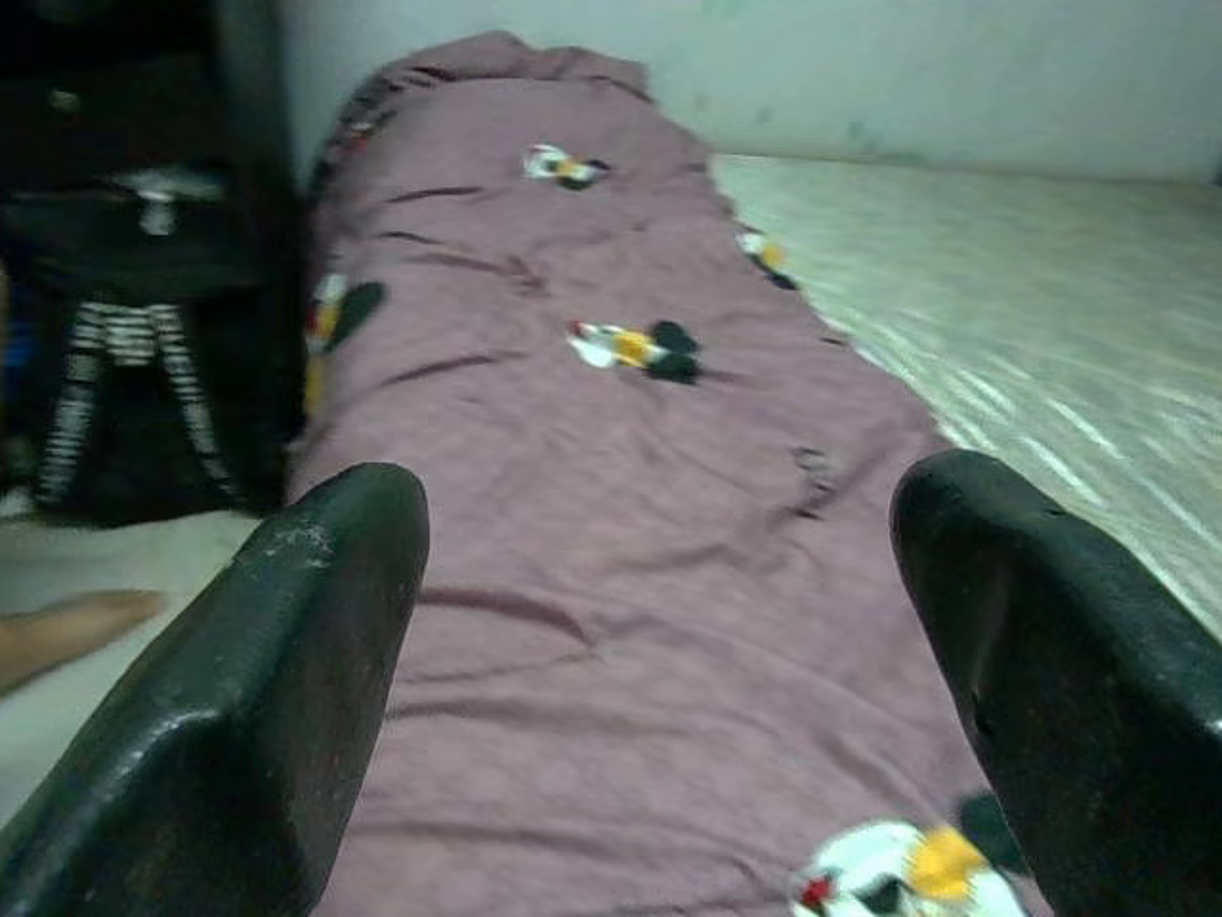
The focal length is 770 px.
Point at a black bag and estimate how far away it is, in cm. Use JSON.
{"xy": [159, 381], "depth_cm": 89.7}
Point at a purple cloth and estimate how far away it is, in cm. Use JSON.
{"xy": [669, 679], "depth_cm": 39.9}
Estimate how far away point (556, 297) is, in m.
0.74
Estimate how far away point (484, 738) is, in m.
0.37
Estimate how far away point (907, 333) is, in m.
0.83
